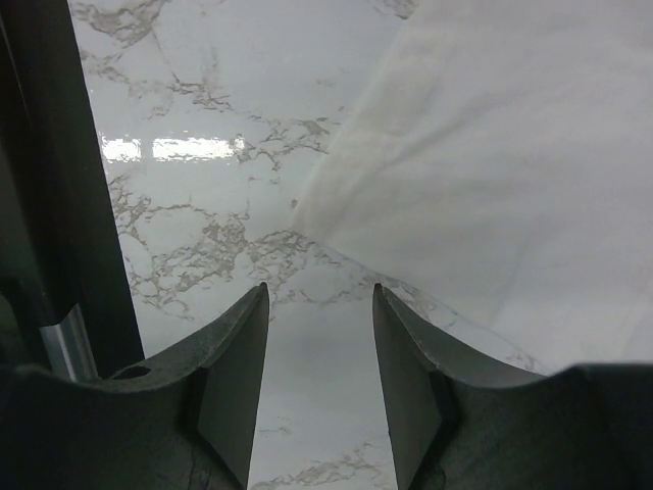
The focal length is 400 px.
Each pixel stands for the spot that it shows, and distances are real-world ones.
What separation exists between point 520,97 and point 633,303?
0.132 m

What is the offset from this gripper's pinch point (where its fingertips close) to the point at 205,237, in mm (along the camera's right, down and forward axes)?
(-53, -25, 36)

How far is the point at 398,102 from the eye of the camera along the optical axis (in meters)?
0.167

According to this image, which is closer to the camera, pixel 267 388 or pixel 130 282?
pixel 130 282

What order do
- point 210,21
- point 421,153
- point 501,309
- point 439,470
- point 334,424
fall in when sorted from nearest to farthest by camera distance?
point 439,470
point 210,21
point 421,153
point 501,309
point 334,424

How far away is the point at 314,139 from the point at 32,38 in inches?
4.51

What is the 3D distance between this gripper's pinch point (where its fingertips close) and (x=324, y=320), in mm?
59

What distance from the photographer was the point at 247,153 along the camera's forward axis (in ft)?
0.563

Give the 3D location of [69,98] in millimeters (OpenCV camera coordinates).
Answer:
(-104, -60, 161)

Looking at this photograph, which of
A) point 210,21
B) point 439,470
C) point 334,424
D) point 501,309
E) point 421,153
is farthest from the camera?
point 334,424

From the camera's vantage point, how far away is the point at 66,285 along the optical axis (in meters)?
0.194

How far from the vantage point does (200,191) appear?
0.177 m

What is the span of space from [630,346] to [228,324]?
23.1 centimetres

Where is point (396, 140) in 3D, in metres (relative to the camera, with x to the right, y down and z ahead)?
(0.031, -0.046, 0.173)

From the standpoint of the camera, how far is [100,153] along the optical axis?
0.552 ft

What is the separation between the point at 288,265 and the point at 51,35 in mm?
132

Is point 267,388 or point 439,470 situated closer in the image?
point 439,470

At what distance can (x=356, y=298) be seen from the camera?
20.1 centimetres

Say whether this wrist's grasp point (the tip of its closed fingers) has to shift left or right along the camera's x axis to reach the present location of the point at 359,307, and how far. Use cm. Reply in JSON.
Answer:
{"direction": "right", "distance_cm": 2.0}

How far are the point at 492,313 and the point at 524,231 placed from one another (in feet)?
0.155

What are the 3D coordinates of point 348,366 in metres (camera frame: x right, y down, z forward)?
(0.013, 0.066, 0.218)

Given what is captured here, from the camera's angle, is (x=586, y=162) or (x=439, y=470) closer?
(x=439, y=470)

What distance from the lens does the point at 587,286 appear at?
20.6 cm

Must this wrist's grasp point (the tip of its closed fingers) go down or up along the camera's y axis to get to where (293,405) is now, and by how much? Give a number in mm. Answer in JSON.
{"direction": "down", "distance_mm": 70}

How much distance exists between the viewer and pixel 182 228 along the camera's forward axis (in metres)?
0.183

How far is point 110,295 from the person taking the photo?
19.7 cm

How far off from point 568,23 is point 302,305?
0.168 meters
